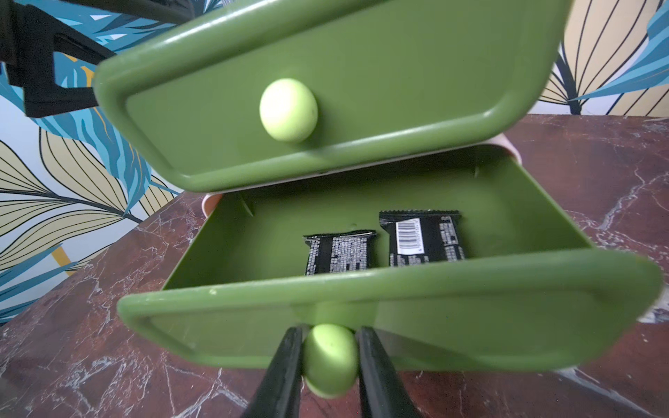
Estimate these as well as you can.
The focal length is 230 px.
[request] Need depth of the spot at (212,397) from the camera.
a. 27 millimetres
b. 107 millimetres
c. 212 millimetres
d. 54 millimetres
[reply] c
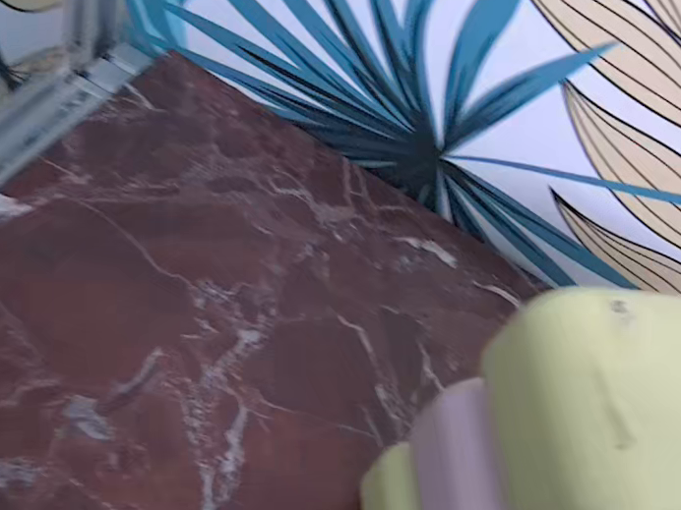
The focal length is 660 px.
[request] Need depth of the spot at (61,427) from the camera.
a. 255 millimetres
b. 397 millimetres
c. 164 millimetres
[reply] b
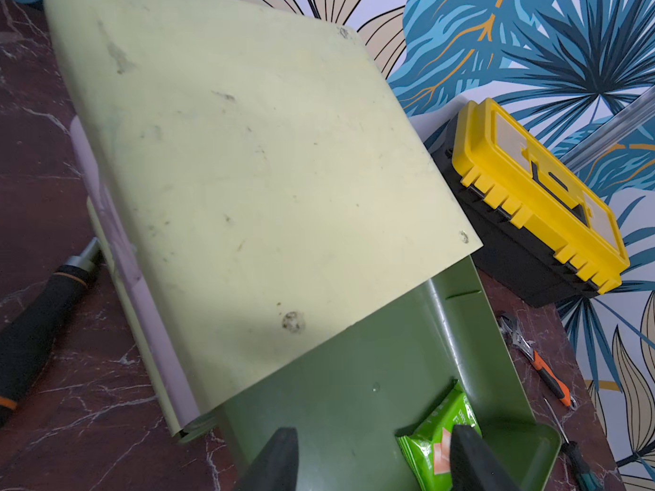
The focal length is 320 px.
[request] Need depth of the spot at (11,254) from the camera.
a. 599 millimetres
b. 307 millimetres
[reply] b
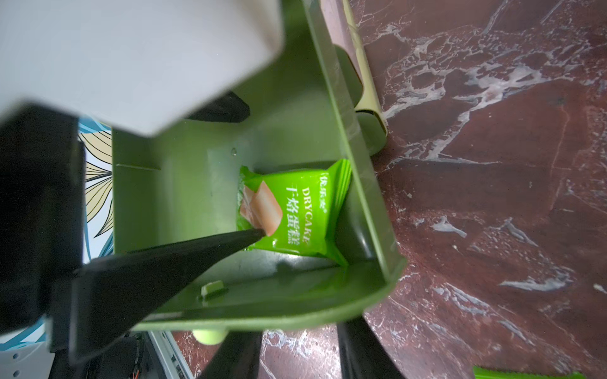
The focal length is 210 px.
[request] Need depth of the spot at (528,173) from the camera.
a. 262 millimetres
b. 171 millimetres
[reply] b
